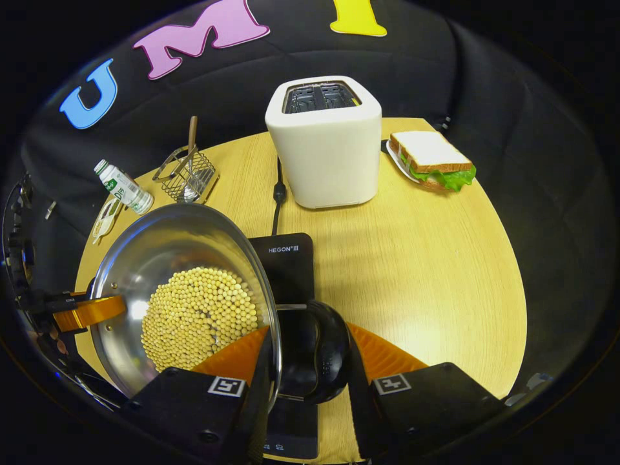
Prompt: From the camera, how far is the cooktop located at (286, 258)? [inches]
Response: 8.5 in

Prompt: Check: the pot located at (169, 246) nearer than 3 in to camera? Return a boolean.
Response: false

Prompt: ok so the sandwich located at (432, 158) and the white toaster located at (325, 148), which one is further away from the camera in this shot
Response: the sandwich

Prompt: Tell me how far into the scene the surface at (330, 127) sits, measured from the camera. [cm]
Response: 16.9 cm

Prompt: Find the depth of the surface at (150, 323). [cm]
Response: 18.3 cm

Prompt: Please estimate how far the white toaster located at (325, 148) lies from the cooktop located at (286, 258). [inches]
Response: 5.3 in

